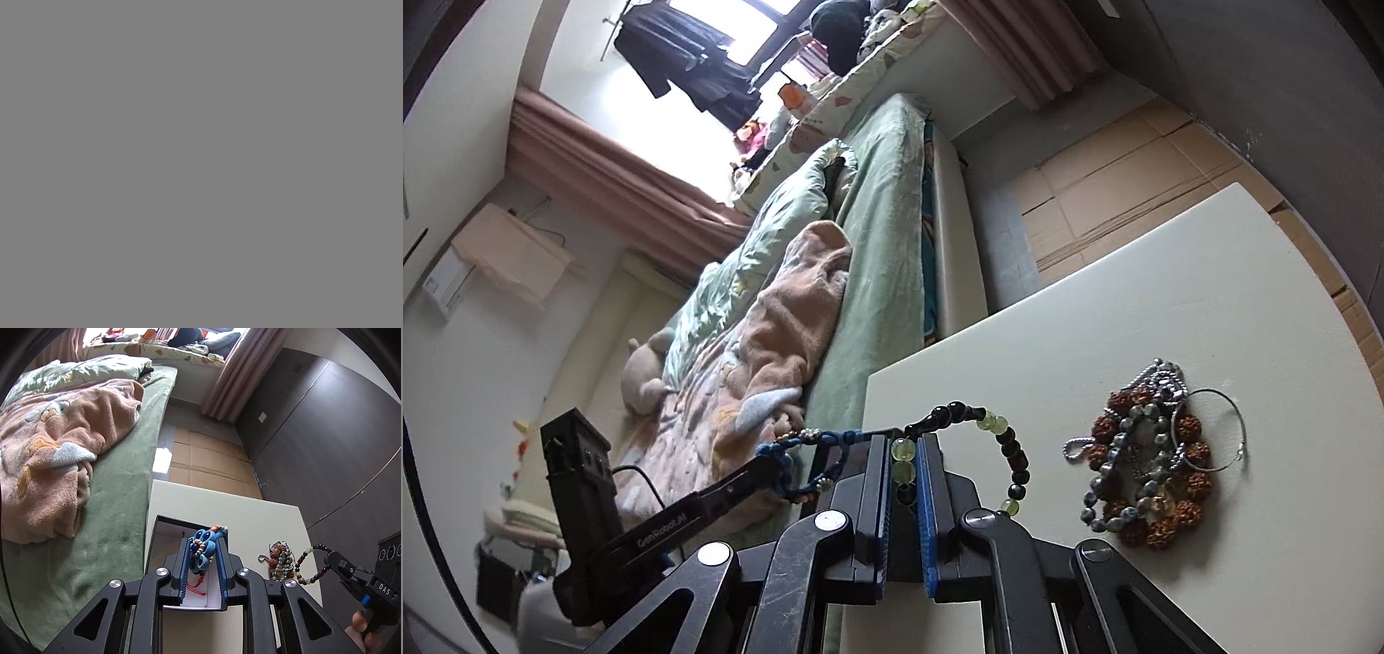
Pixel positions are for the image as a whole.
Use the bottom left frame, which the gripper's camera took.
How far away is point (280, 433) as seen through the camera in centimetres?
96.3

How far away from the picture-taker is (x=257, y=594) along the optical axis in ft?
0.20

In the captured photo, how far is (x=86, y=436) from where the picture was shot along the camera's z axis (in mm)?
221

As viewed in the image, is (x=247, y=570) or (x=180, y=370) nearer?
(x=247, y=570)

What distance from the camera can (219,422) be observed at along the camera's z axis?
60.58 inches

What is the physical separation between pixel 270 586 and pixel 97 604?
8.9cm

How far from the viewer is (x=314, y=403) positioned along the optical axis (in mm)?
639

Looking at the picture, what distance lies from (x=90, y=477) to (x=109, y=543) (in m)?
0.13

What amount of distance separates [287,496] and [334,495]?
336mm

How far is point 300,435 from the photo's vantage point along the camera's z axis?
778 millimetres

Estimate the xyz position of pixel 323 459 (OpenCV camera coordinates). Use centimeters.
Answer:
(66.5, -23.6, 62.9)

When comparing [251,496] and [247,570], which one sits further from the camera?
[251,496]

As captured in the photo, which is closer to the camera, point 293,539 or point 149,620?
point 149,620

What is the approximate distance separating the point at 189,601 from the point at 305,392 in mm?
1287

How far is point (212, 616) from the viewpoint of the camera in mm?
192

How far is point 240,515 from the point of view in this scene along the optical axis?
32.7 cm

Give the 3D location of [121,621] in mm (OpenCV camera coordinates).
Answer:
(-37, 56, 49)
